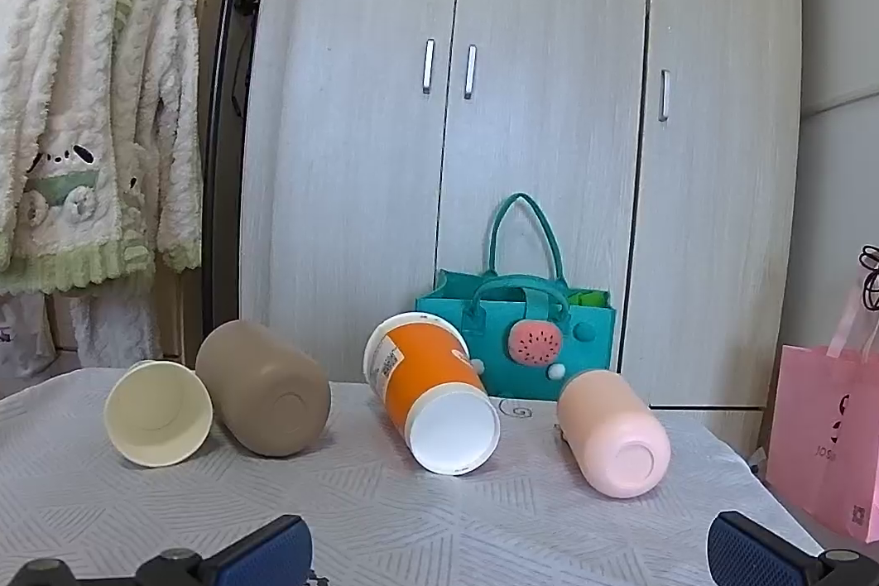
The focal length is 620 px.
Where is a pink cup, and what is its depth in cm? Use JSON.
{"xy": [612, 433], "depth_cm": 37.2}
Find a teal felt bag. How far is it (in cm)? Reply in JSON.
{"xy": [517, 333], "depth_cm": 87.4}
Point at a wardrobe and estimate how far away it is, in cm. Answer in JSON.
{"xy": [525, 93], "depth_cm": 98.9}
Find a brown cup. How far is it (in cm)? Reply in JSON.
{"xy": [265, 387], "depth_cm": 36.7}
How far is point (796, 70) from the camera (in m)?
1.035
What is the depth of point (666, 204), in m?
1.077
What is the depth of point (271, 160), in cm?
96.0
